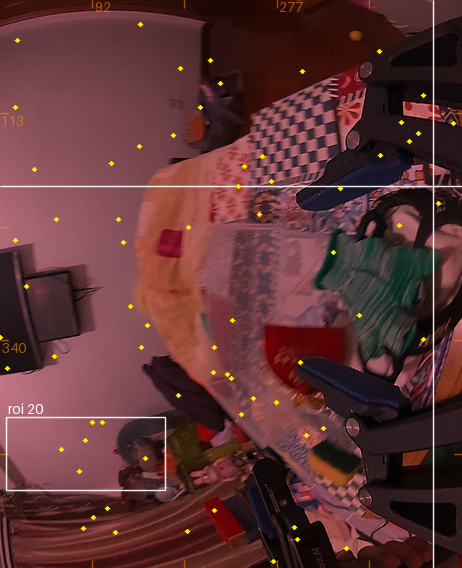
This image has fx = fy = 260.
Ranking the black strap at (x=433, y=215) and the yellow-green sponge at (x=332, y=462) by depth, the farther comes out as the yellow-green sponge.
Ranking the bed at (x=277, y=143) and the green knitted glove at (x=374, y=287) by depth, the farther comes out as the bed.
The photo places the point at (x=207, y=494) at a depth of 1424 mm.
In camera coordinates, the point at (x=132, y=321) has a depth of 1580 mm.
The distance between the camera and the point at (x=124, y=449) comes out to 1554 mm.
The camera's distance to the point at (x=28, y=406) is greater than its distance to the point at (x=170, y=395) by 266 mm.
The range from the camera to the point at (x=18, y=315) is 1120 mm.
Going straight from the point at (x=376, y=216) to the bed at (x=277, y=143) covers 209 mm.
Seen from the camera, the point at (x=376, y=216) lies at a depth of 167 mm.
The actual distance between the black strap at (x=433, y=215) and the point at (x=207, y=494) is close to 2054 mm.
